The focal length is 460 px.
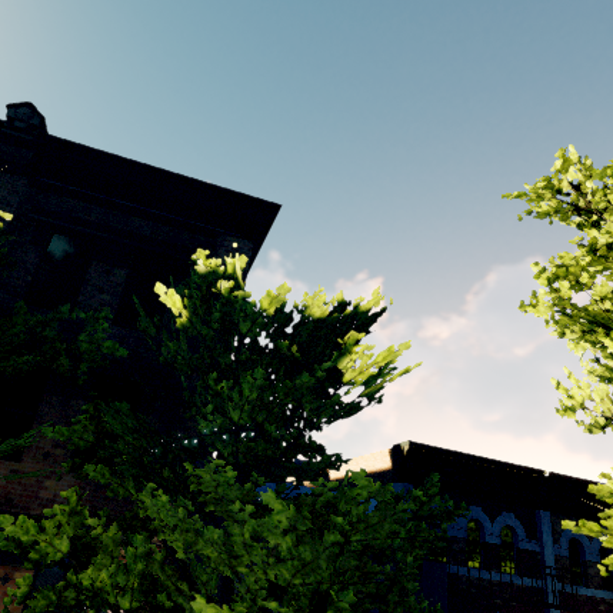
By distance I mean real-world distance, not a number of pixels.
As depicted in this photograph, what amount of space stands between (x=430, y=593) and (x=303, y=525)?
22.1 ft

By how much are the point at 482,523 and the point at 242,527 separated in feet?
31.9

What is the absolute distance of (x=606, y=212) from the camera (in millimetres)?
11546

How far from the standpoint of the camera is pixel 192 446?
737 cm

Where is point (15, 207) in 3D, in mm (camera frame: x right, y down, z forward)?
(-6266, -2082, 9253)

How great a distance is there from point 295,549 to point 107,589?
7.04ft

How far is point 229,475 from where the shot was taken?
421 cm

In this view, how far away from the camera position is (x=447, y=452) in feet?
38.9

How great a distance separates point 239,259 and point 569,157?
9.47m

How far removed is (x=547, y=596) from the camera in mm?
11461

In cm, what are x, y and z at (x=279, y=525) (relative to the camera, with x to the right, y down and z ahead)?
(-27, 200, 403)

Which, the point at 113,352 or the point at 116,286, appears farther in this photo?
the point at 116,286

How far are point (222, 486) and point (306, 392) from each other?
1227mm

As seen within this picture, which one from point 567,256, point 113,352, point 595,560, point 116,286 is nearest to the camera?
point 113,352

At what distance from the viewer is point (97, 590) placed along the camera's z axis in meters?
4.36

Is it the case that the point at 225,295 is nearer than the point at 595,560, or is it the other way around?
the point at 225,295

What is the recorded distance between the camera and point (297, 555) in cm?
403

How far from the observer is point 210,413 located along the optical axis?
18.6 ft

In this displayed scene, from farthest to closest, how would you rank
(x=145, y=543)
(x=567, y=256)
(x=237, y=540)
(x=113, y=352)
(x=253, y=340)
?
(x=567, y=256), (x=113, y=352), (x=253, y=340), (x=145, y=543), (x=237, y=540)

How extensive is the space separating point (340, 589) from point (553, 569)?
914cm

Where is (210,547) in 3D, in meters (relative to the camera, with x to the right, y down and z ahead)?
(-0.98, 2.43, 4.35)

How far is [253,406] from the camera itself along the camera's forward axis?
4.95m
